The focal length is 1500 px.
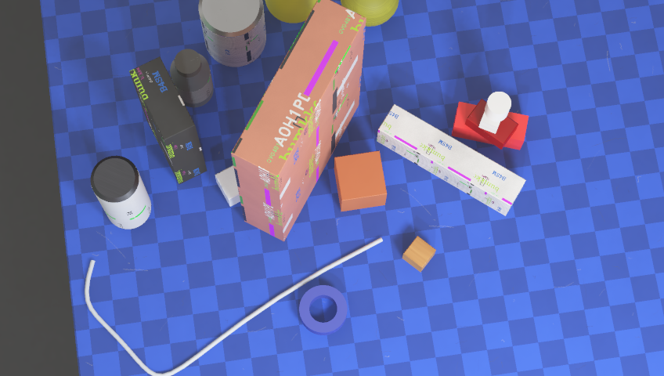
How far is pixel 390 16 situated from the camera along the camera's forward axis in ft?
5.892

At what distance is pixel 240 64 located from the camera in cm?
180.1

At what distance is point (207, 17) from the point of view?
171.1 centimetres

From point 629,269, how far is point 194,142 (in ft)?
1.729

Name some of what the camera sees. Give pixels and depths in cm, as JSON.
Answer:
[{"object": "box", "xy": [300, 118], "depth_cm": 149.6}]

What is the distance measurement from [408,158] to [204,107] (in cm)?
25.1

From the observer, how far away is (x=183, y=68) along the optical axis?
5.596 feet

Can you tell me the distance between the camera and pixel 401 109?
1.749 m

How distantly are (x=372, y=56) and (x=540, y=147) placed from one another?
230 mm

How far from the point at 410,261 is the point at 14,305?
33.92 inches

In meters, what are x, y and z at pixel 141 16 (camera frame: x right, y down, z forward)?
(-0.232, -0.208, 1.827)

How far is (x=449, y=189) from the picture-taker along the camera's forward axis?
69.88 inches

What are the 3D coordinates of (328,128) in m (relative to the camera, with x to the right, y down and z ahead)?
(-0.004, -0.066, 1.650)

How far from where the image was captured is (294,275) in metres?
1.747

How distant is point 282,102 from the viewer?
150.0 centimetres
